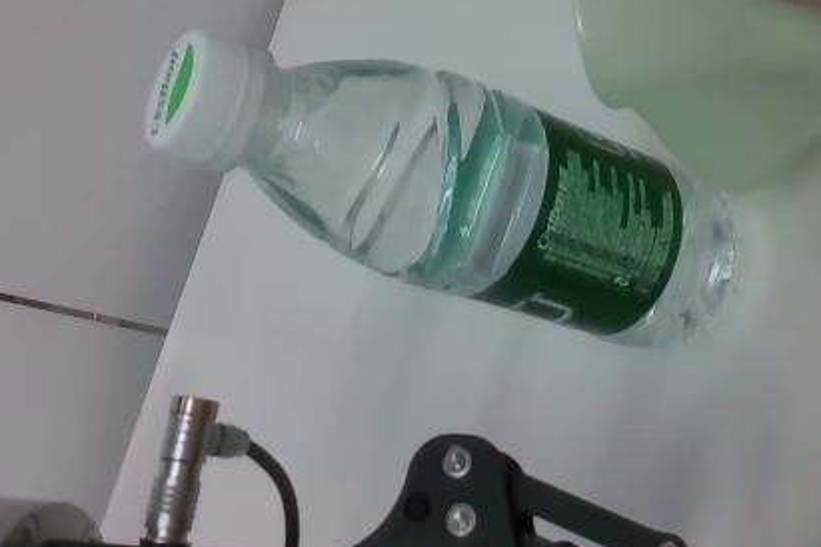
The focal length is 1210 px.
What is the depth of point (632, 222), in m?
0.349
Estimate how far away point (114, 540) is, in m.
0.679
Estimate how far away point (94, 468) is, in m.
0.742
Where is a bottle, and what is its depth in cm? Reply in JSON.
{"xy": [430, 176], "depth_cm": 31.7}
